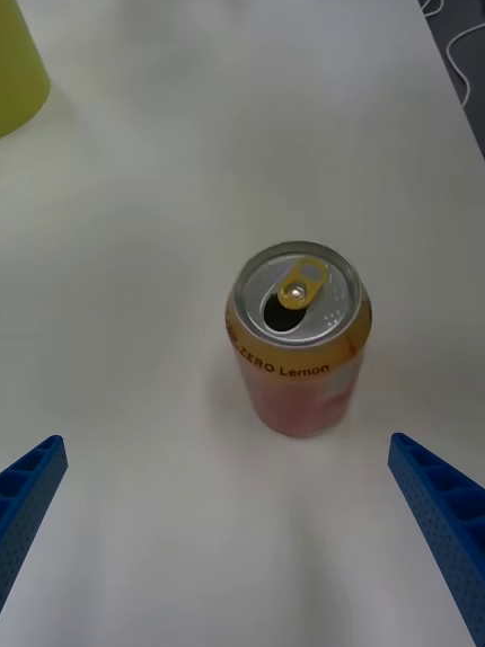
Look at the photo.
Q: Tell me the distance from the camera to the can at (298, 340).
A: 7.1 in
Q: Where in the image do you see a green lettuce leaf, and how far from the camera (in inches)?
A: I don't see the green lettuce leaf anywhere in the frame.
